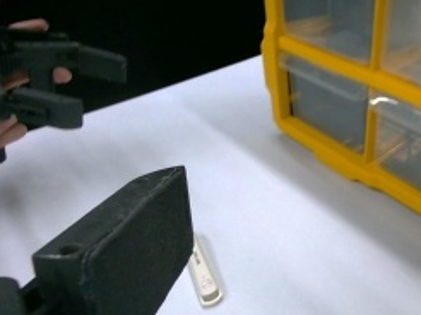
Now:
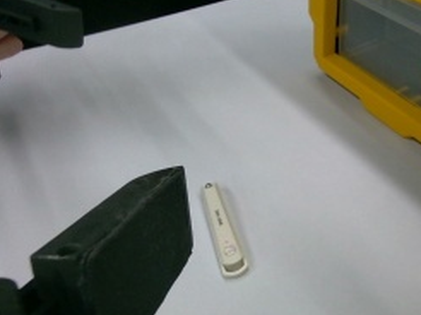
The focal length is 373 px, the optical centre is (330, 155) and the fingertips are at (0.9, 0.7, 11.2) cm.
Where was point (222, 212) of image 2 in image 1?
[200, 253]
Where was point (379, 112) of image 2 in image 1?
[329, 161]
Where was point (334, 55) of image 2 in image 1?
[290, 117]
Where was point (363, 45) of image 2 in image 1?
[311, 108]
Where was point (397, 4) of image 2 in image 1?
[330, 77]
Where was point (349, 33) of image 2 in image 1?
[300, 99]
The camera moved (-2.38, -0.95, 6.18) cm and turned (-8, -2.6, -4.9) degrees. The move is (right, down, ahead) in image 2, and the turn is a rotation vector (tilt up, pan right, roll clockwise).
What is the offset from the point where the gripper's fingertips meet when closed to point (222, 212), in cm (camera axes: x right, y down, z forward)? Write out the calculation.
In image 1: (200, 253)
Lens distortion: small
With the camera's turn undone = (200, 253) rotated by (8, 2.6, 4.9) degrees = (216, 188)
Disparity in y = 188 − 212 = -24 px
Pixels from centre = 188 − 155 = 33 px
Depth = (focal length × move down − pixels from centre × move ahead) / disparity = (373 × (-0.95) − 33 × 6.18) / (-24) = (-354.35 − 203.94) / (-24) = -558.29 / (-24) = 23.3 cm
Right of the camera = (x − centre x) × depth / focal length = (222 − 330) × 23.3 / 373 = -6.7 cm
Down from the camera = (y − centre y) × depth / focal length = (212 − 155) × 23.3 / 373 = 3.6 cm
Offset = (right, down, depth) − fingertips = (-6.7, 3.6, 23.3) − (0.9, 0.7, 11.2) = (-7.6, 2.9, 12.1) cm
Between the fingers? no
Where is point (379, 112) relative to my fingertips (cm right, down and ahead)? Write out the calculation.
In image 1: (329, 161)
Lens distortion: small
With the camera's turn undone = (329, 161) rotated by (8, 2.6, 4.9) degrees = (348, 109)
Disparity in x = 348 − 379 = -31 px
Pixels from centre = 348 − 330 = 18 px
Depth = (focal length × move right − pixels from centre × move ahead) / disparity = (373 × (-2.38) − 18 × 6.18) / (-31) = (-887.74 − 111.24) / (-31) = -998.98 / (-31) = 32.2 cm
Right of the camera = (x − centre x) × depth / focal length = (379 − 330) × 32.2 / 373 = 4.2 cm
Down from the camera = (y − centre y) × depth / focal length = (112 − 155) × 32.2 / 373 = -3.7 cm
Offset = (right, down, depth) − fingertips = (4.2, -3.7, 32.2) − (0.9, 0.7, 11.2) = (3.3, -4.4, 21.0) cm
Between the fingers? no
